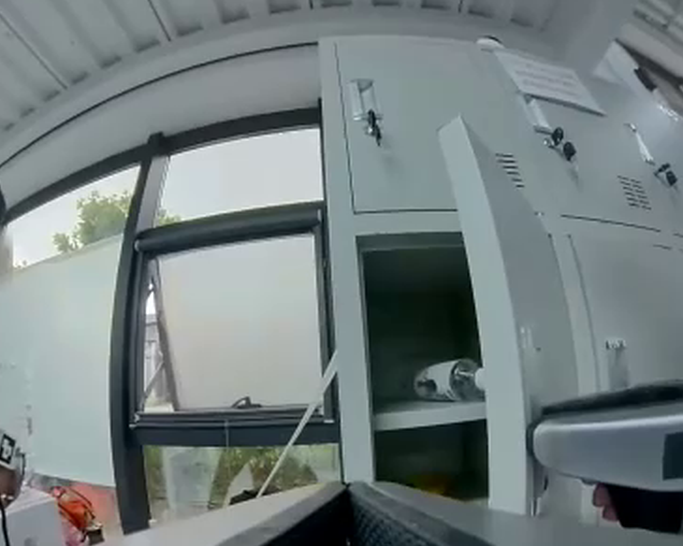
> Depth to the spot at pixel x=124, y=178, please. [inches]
~56.8 inches
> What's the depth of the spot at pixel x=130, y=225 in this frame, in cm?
~118.8 centimetres
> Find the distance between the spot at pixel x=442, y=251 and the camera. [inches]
~14.4 inches
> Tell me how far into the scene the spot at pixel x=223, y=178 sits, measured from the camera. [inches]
~54.5 inches
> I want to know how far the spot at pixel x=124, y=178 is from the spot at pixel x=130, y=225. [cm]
~49.5 centimetres
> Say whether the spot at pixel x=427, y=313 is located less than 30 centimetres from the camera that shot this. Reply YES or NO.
NO
